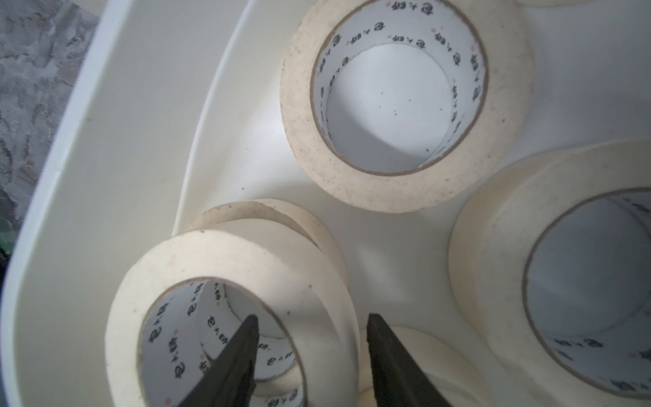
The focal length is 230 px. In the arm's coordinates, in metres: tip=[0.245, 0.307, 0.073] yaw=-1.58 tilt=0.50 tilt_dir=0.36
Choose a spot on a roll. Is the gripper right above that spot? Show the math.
Roll: pixel (473, 36)
Going straight down, the gripper lands at: (316, 329)
Error right in the image ≈ 0.069 m
Error up in the image ≈ 0.122 m
Image right, in the arm's axes = (cos(yaw), sin(yaw)) = (cos(-1.58), sin(-1.58)) = (-0.009, -1.000)
Image up, in the arm's axes = (-sin(yaw), cos(yaw)) = (1.000, -0.009)
Move = error right × image right + error up × image up = 0.069 × (-0.009, -1.000) + 0.122 × (1.000, -0.009) = (0.121, -0.070) m
Target = tip + move = (0.245, 0.307) + (0.121, -0.070) = (0.366, 0.237) m
Length of the move = √(0.121² + (-0.070)²) = 0.140 m
Lined up (within 0.02 m)? 0.140 ≥ 0.02, so no
